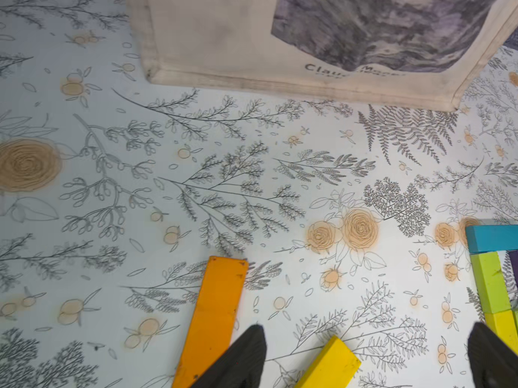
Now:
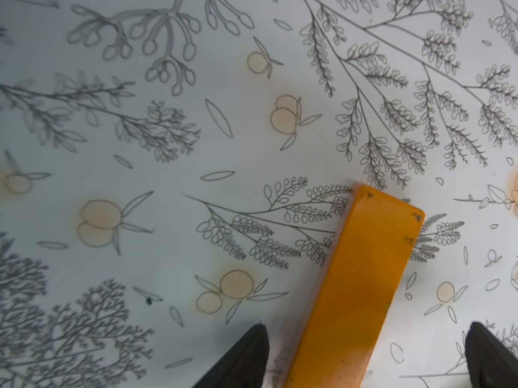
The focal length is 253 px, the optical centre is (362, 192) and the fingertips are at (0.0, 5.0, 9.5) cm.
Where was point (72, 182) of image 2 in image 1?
[57, 294]
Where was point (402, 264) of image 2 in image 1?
[239, 291]
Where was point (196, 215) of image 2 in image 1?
[124, 295]
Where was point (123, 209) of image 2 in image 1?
[84, 301]
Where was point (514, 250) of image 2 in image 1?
[317, 269]
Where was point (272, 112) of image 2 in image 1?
[164, 235]
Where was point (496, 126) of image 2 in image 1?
[289, 211]
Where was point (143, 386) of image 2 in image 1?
out of view
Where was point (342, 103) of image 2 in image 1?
[201, 222]
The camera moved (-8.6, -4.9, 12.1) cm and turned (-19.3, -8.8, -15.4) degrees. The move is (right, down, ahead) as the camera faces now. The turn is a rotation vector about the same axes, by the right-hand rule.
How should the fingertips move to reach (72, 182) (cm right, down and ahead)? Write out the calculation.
Match in image 1: (57, 294)
Lens distortion: small
Corrected for the turn = (57, 294) rotated by (19.3, 8.8, 15.4) degrees = (140, 132)
Shift in x = 140 - 72 = 68 px
Pixels from centre = 140 - 362 = -222 px
Depth = (focal length · move right - pixels from centre · move ahead) / shift = (253 · (-8.6) - (-222) · 12.1) / 68 = (-2175.8 - (-2686.2)) / 68 = 510.4 / 68 = 7.5 cm
Right of the camera = (x - centre x) · depth / focal length = (72 - 362) · 7.5 / 253 = -8.6 cm
Down from the camera = (y - centre y) · depth / focal length = (182 - 192) · 7.5 / 253 = -0.3 cm
Offset = (right, down, depth) - fingertips = (-8.6, -0.3, 7.5) - (0.0, 5.0, 9.5) = (-8.6, -5.3, -2.0) cm
Between the fingers? no
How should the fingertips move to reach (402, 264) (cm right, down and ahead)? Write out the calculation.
Match in image 1: (239, 291)
Lens distortion: small
Corrected for the turn = (239, 291) rotated by (19.3, 8.8, 15.4) degrees = (280, 172)
Shift in x = 280 - 402 = -122 px
Pixels from centre = 280 - 362 = -82 px
Depth = (focal length · move right - pixels from centre · move ahead) / shift = (253 · (-8.6) - (-82) · 12.1) / (-122) = (-2175.8 - (-992.2)) / (-122) = -1183.6 / (-122) = 9.7 cm
Right of the camera ≈ 1.5 cm
Down from the camera ≈ 2.6 cm
Offset = (right, down, depth) - fingertips = (1.5, 2.6, 9.7) - (0.0, 5.0, 9.5) = (1.5, -2.4, 0.2) cm
Between the fingers? no
